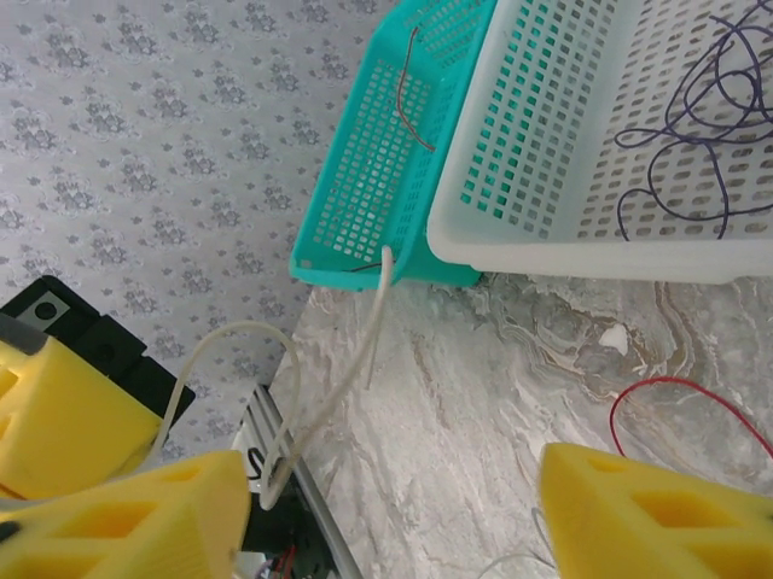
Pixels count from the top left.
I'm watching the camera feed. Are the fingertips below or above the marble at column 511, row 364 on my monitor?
Below

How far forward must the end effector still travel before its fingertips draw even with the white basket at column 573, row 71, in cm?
Roughly 33.7 cm

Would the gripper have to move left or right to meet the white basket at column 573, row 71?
Right

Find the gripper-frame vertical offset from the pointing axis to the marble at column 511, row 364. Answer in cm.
Down: 14.0 cm

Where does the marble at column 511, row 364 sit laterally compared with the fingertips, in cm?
Right: 9.7 cm

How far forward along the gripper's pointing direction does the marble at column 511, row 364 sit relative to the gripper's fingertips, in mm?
Roughly 241 mm

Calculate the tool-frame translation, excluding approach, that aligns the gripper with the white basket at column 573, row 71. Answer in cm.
Right: 14.6 cm, up: 7.1 cm

